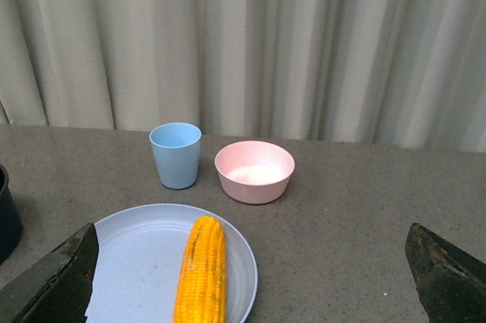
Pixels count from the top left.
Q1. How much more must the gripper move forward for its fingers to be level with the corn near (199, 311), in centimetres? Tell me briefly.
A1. Along the tool axis, the corn near (199, 311) sits beyond the tool tip by 14.5 centimetres.

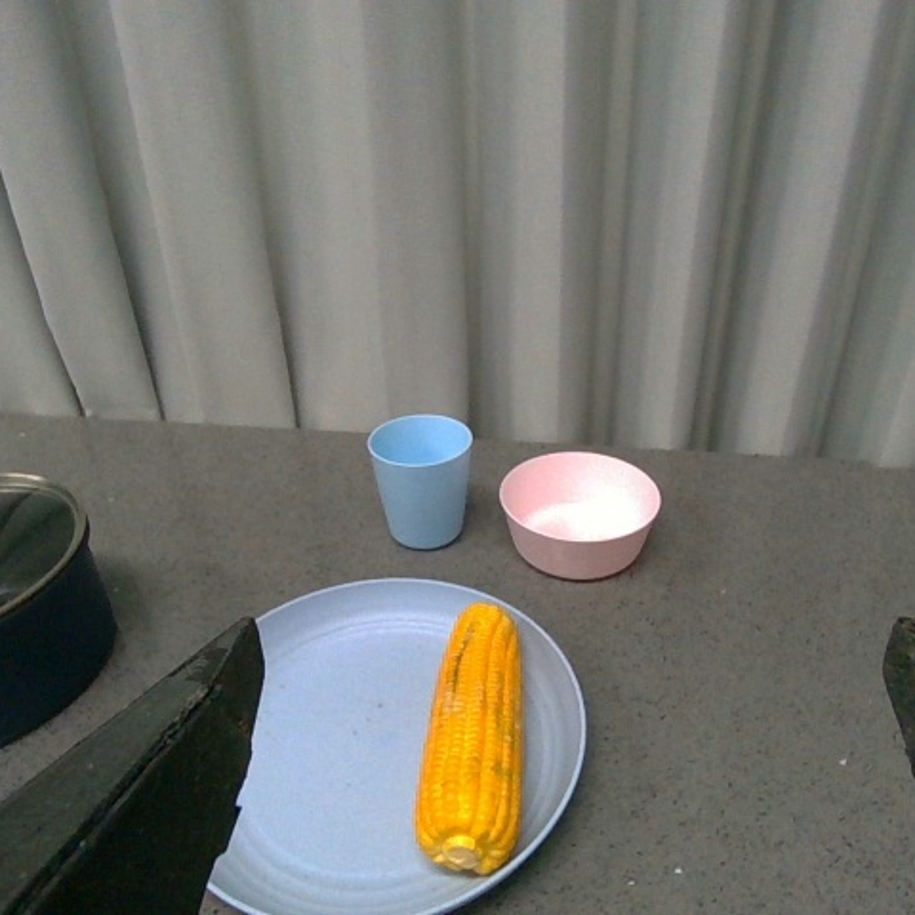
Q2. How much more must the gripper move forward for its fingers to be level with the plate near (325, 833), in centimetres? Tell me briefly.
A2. Along the tool axis, the plate near (325, 833) sits beyond the tool tip by 15.4 centimetres.

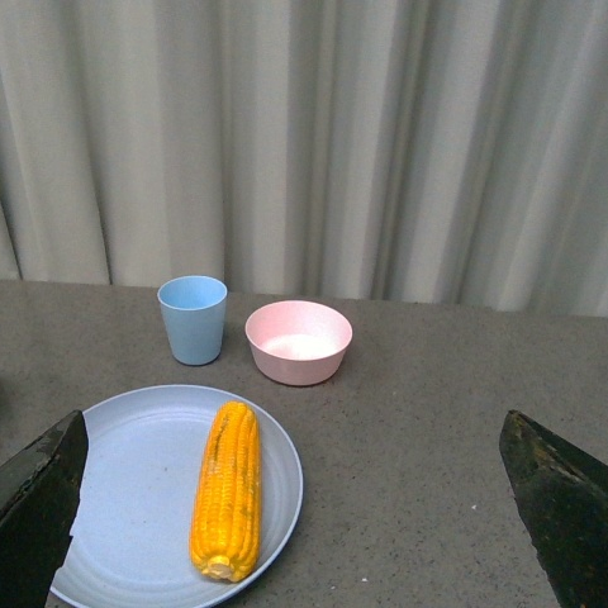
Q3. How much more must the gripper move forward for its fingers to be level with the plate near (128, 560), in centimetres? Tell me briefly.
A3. Along the tool axis, the plate near (128, 560) sits beyond the tool tip by 14.8 centimetres.

